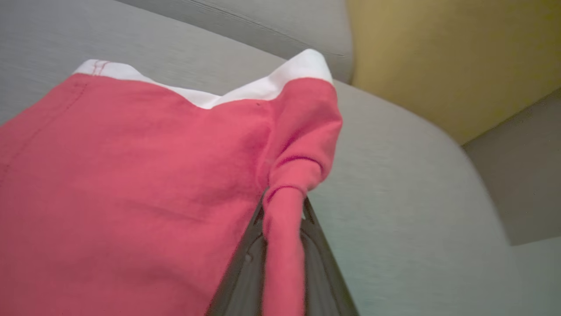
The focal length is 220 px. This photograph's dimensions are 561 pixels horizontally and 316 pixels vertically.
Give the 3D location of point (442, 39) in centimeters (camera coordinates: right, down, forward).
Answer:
(24.0, -20.5, 31.2)

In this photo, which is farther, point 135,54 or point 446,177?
point 446,177

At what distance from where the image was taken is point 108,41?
180mm

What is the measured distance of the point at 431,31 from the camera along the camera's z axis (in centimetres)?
31.4

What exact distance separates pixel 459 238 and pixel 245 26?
42.7cm

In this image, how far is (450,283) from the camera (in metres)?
0.19

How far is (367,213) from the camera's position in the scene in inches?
7.56

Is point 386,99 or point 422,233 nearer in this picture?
point 422,233

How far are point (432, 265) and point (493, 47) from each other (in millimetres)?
347

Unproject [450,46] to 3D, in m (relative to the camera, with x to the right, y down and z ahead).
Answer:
(0.256, -0.196, 0.315)

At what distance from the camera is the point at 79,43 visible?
16.6cm

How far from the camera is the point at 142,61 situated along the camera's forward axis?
18.1 cm

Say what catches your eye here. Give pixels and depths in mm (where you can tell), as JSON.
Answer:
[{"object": "garment", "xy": [132, 184]}, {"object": "sofa cushion", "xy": [394, 197], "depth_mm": 217}]

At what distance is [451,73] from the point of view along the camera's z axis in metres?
0.35

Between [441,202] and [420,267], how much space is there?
102mm

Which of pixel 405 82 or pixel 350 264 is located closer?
pixel 350 264

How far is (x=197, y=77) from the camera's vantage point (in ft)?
0.64

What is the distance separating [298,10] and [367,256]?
453 millimetres
